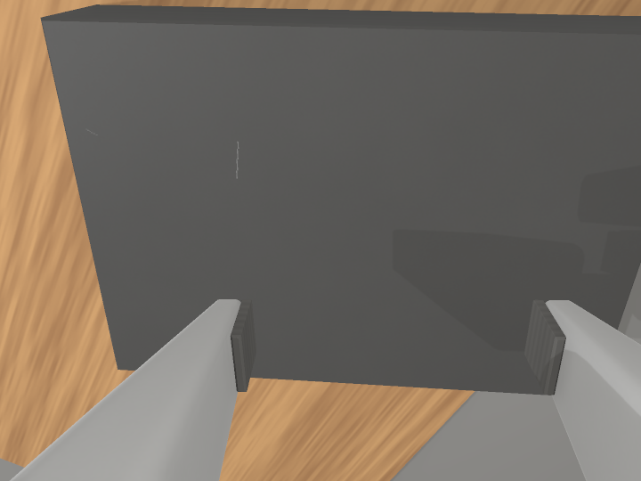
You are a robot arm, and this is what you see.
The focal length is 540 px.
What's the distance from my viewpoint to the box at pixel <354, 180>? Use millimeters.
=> Roughly 185 mm from the viewpoint.
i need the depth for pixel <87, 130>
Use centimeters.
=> Roughly 18.3 cm.
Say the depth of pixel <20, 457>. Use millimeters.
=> Maybe 332 mm.
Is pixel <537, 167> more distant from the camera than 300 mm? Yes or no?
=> No
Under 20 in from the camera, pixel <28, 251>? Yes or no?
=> Yes
